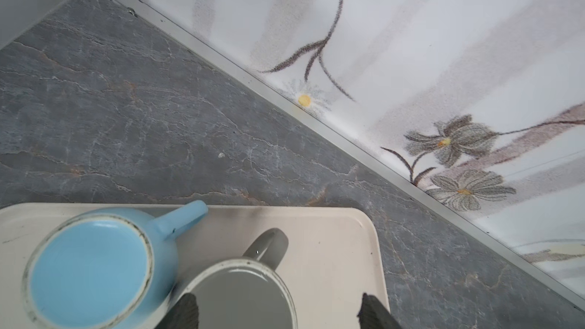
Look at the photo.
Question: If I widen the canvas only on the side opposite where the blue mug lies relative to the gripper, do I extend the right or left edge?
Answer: right

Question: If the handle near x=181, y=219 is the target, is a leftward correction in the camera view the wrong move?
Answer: no

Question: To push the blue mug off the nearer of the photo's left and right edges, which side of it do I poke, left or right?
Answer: right

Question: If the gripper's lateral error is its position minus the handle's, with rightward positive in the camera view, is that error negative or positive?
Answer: positive

